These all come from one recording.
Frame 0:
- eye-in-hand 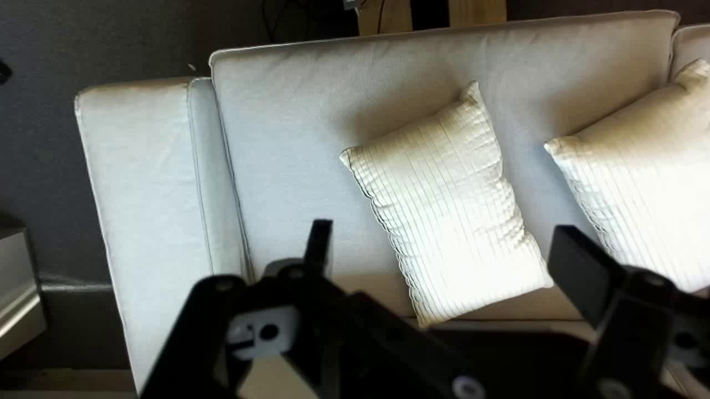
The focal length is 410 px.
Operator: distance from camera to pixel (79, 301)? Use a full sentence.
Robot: The picture puts pixel (79, 301) at a depth of 1.620 metres.
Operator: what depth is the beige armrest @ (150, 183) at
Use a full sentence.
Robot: From where the picture was taken, the beige armrest @ (150, 183) is about 0.804 metres away.
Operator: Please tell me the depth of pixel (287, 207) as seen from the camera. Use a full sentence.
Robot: The camera is separated from pixel (287, 207) by 0.887 metres.
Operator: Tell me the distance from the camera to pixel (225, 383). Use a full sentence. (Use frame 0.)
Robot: Looking through the camera, pixel (225, 383) is about 0.087 metres away.
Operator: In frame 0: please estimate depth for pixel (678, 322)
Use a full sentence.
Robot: From the look of it, pixel (678, 322) is 0.108 metres from the camera.
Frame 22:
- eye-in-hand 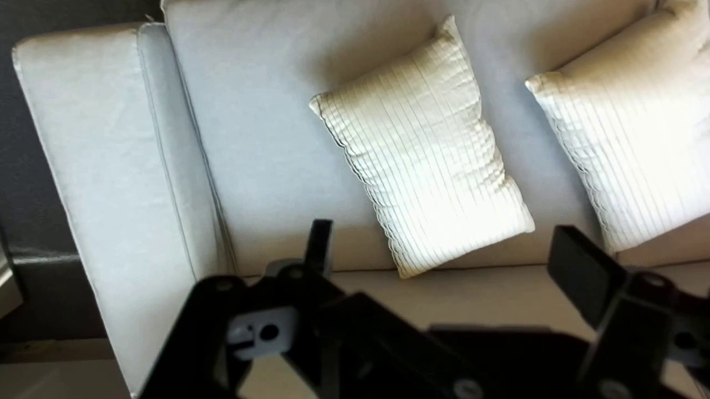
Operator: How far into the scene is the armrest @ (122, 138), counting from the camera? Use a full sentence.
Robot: The z-distance from the camera to the armrest @ (122, 138) is 0.743 metres.
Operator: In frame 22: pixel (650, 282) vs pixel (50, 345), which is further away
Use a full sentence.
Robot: Between pixel (650, 282) and pixel (50, 345), the greater distance from the camera belongs to pixel (50, 345).
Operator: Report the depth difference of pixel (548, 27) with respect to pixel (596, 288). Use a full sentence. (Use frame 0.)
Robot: The depth of pixel (548, 27) exceeds that of pixel (596, 288) by 0.627 metres.
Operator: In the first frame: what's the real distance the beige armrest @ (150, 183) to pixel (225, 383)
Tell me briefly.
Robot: Straight-line distance, the beige armrest @ (150, 183) to pixel (225, 383): 0.817 metres.
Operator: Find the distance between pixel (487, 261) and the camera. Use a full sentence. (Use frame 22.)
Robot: Pixel (487, 261) is at a depth of 0.903 metres.
